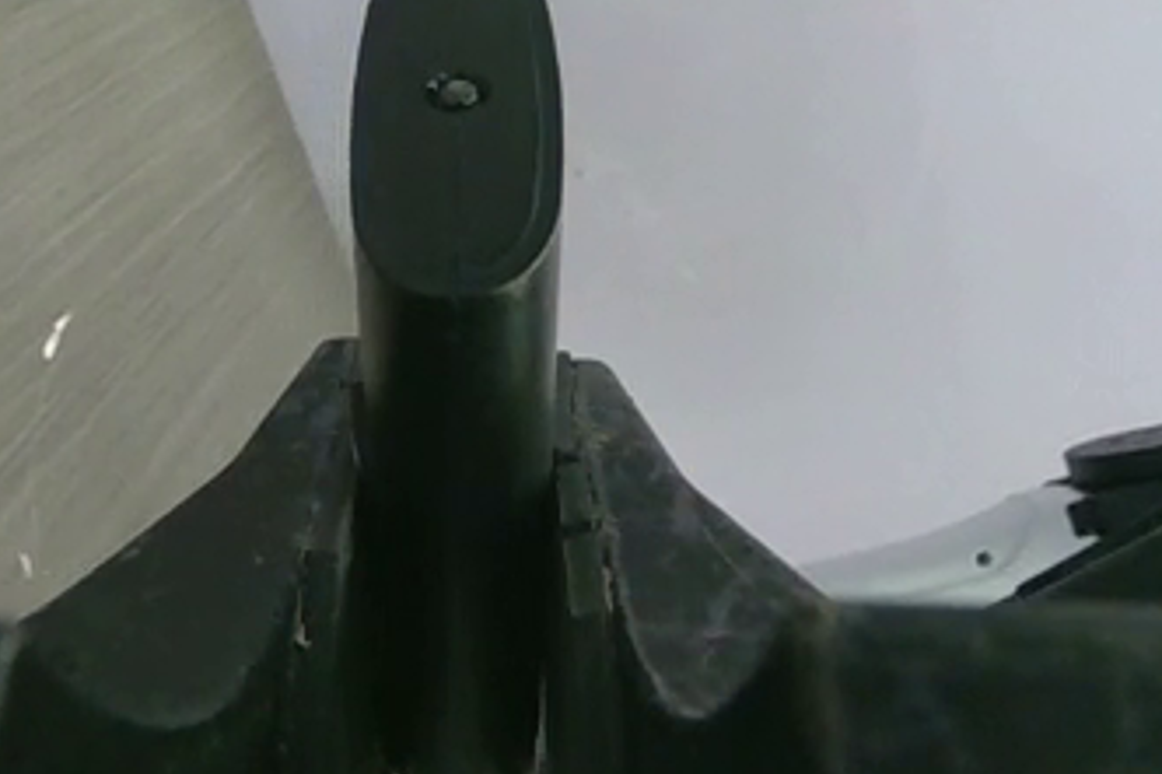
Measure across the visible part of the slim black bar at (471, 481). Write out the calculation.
Actual size ≈ 1.3 cm
Endpoints: (362, 481), (551, 481)
Size in pixels = 551 − 362 = 189 px
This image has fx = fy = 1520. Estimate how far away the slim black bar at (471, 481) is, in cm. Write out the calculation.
Distance = focal length × actual size / size in pixels = 1520 × 1.3 / 189 = 10.5 cm
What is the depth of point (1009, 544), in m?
0.562
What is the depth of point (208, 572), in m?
0.087
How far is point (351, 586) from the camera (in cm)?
9.7
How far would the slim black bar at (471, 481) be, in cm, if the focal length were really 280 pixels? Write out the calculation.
Distance = focal length × actual size / size in pixels = 280 × 1.3 / 189 = 1.9 cm
